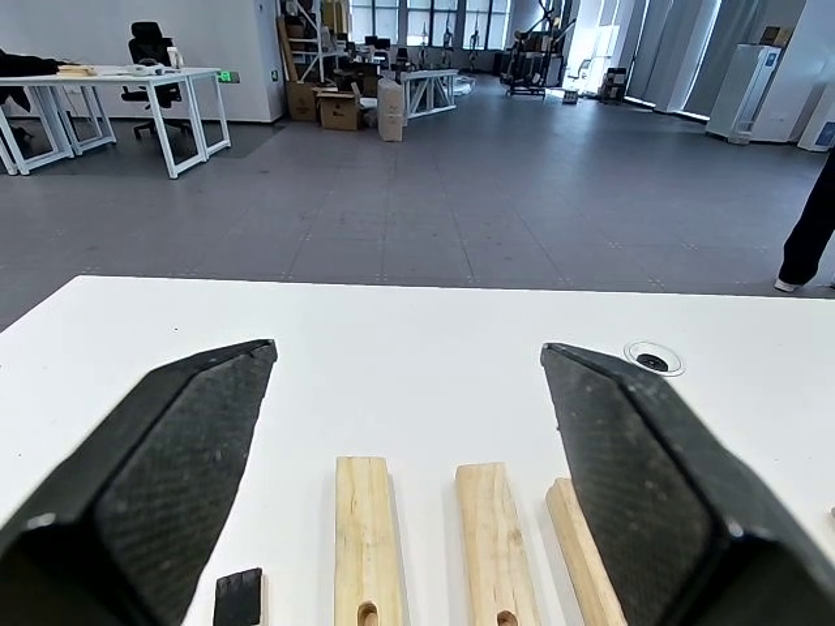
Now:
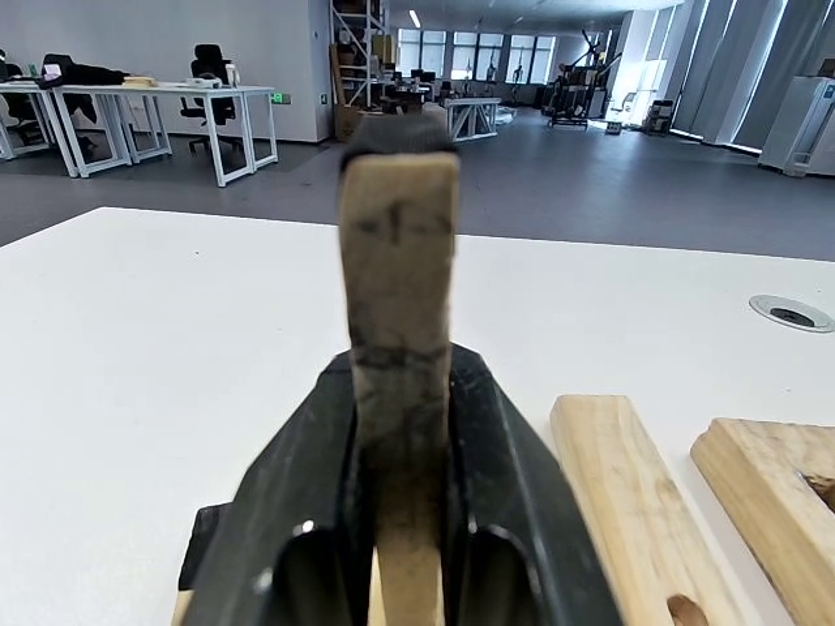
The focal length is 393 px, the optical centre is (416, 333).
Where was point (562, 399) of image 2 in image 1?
[460, 469]
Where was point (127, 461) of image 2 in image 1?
hidden
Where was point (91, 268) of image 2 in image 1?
[85, 353]
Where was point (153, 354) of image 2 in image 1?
hidden
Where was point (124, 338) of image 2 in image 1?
hidden
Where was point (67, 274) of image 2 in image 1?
[64, 362]
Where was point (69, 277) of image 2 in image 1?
[68, 365]
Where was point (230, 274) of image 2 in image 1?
hidden
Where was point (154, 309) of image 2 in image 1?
hidden
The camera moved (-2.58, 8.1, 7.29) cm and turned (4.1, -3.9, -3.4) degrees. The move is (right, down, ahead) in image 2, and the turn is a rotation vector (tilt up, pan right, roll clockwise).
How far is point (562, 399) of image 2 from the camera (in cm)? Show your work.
Match in image 1: (460, 469)
Lens distortion: small
Without the rotation = (460, 469) rotated by (-4.1, 3.9, 3.4) degrees = (480, 506)
Shift in y = 506 - 399 = 107 px
Pixels from centre = 506 - 333 = 173 px
Depth = (focal length · move down - pixels from centre · move ahead) / shift = (393 · 8.1 - 173 · 7.29) / 107 = (3183.3 - 1261.17) / 107 = 1922.13 / 107 = 18.0 cm
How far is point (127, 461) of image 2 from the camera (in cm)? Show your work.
Match in image 1: hidden, so can't triangulate
Depth by eye ≈ 17.5 cm
